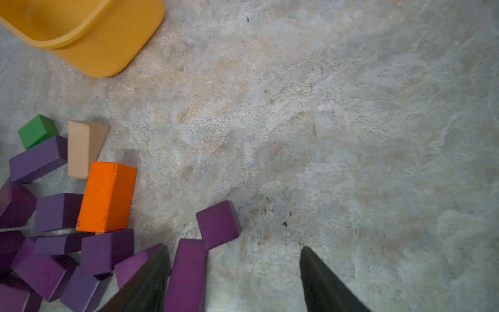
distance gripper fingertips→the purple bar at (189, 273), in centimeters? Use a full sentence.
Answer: From the fingertips, the distance to the purple bar at (189, 273) comes to 9.4 centimeters.
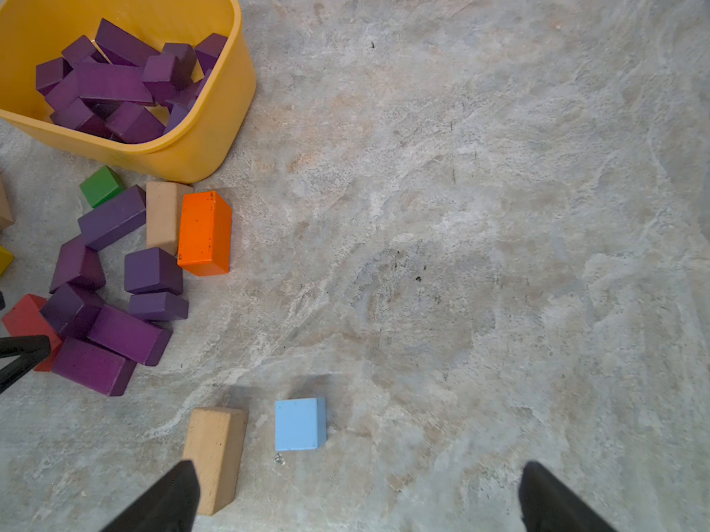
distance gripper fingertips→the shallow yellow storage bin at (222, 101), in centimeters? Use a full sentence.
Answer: From the fingertips, the distance to the shallow yellow storage bin at (222, 101) comes to 31.6 centimeters.
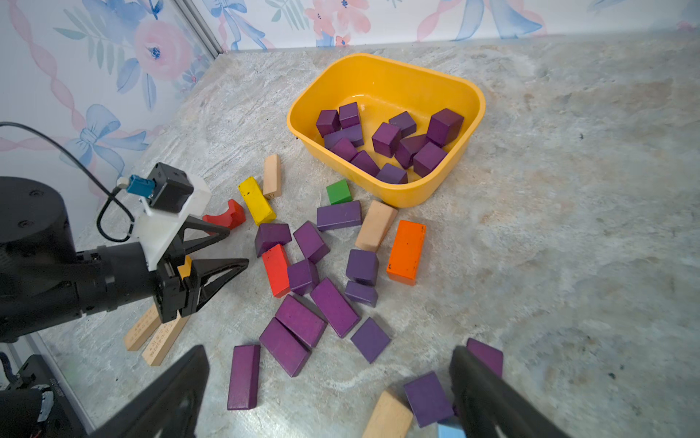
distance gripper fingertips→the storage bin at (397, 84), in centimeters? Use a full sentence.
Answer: From the fingertips, the distance to the storage bin at (397, 84) comes to 38.8 centimeters.
